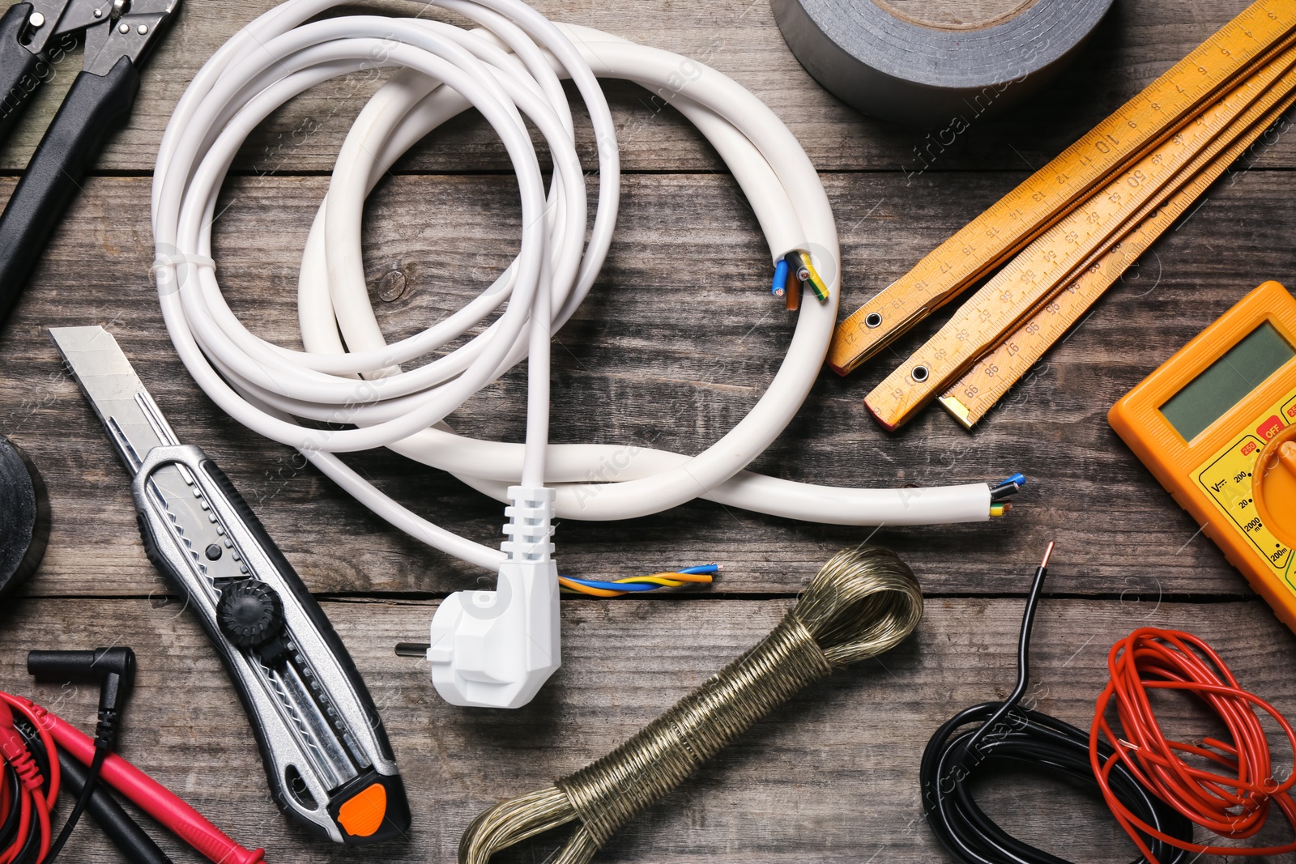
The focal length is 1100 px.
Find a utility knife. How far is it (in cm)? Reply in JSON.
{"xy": [248, 615], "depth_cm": 30.5}
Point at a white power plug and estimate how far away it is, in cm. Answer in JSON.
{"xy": [503, 618], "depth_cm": 28.1}
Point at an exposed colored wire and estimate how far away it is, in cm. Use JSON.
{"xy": [641, 582], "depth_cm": 31.8}
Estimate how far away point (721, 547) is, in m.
0.33
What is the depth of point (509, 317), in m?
0.28
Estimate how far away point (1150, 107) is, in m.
0.33
